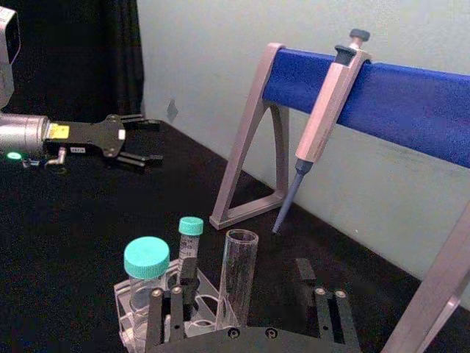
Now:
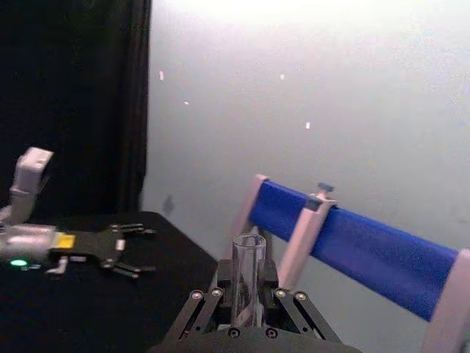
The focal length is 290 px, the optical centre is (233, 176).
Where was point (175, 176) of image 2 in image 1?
[175, 76]
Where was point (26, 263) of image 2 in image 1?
[22, 156]
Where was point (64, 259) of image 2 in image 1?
[62, 151]
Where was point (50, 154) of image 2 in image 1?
[10, 12]
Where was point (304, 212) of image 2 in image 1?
[331, 69]
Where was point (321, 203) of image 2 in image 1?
[353, 54]
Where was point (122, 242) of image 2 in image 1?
[123, 132]
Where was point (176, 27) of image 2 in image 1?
out of view
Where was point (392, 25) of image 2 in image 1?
out of view
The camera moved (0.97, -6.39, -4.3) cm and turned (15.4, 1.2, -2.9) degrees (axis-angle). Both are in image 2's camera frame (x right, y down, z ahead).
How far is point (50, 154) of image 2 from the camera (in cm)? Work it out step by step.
Match in image 1: (10, 12)
Lens distortion: small
Corrected for the turn = (10, 12) rotated by (-15.4, -1.2, 2.9) degrees = (31, 92)
Disparity in y = 92 - 154 = -62 px
Pixels from centre = 92 - 176 = -84 px
Depth = (focal length * move down - pixels from centre * move ahead) / disparity = (290 * (-6.39) - (-84) * (-4.3)) / (-62) = (-1853.1 - 361.2) / (-62) = -2214.3 / (-62) = 35.7 cm
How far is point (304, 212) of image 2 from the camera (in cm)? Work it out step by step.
Match in image 1: (331, 69)
Lens distortion: small
Corrected for the turn = (331, 69) rotated by (-15.4, -1.2, 2.9) degrees = (322, 156)
Disparity in y = 156 - 212 = -56 px
Pixels from centre = 156 - 176 = -20 px
Depth = (focal length * move down - pixels from centre * move ahead) / disparity = (290 * (-6.39) - (-20) * (-4.3)) / (-56) = (-1853.1 - 86) / (-56) = -1939.1 / (-56) = 34.6 cm
